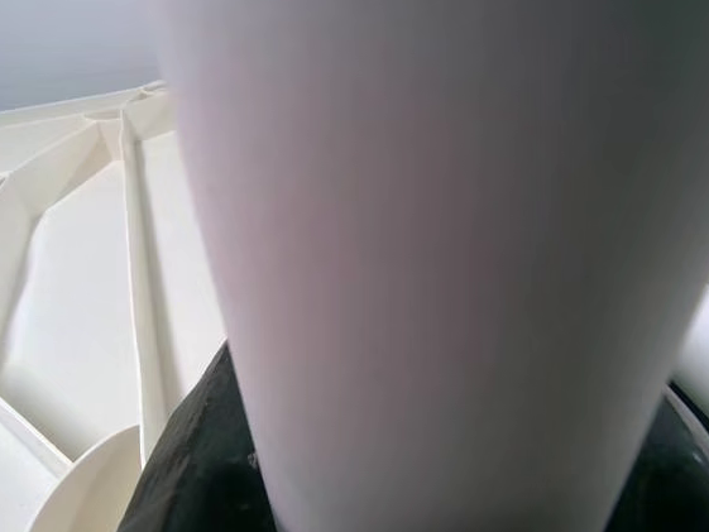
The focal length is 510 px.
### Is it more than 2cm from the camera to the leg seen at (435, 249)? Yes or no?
Yes

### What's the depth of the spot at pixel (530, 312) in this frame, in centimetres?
5cm

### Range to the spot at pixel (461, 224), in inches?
2in

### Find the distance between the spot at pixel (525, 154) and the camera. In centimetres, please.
4cm

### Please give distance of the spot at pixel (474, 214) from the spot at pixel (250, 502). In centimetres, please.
4cm

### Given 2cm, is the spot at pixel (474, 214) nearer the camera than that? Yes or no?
No

